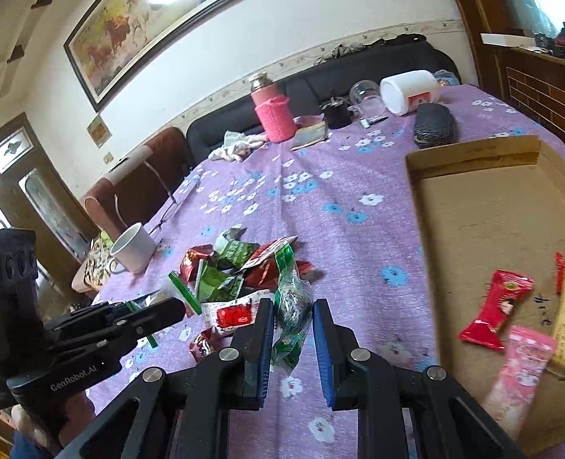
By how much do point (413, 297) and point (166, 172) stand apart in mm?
1775

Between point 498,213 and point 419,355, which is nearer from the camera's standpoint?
point 419,355

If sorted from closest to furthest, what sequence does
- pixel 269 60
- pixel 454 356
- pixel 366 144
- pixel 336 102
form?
pixel 454 356 → pixel 366 144 → pixel 336 102 → pixel 269 60

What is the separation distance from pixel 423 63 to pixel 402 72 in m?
0.15

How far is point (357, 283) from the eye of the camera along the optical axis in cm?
20.9

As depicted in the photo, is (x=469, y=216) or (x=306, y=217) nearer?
(x=469, y=216)

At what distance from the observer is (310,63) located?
1416 mm

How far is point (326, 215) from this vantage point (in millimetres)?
296

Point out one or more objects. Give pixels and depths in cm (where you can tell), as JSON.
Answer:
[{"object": "red packet", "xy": [495, 309], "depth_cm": 11.5}, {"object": "box", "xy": [499, 223], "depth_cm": 17.5}, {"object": "similar green-and-white wrapper", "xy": [290, 338], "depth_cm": 11.0}, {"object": "pink packet", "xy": [520, 363]}]

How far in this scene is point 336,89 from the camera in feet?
4.27

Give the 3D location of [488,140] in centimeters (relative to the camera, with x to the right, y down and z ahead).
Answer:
(24.5, -11.1, 21.3)

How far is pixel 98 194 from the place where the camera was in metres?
1.15

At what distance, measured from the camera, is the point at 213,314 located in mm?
233

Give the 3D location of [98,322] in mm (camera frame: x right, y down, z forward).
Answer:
(-152, 74, 155)

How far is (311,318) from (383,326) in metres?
0.09

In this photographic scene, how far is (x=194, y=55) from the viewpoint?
145.6cm

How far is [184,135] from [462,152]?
2.06m

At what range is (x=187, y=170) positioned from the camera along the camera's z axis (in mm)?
1752
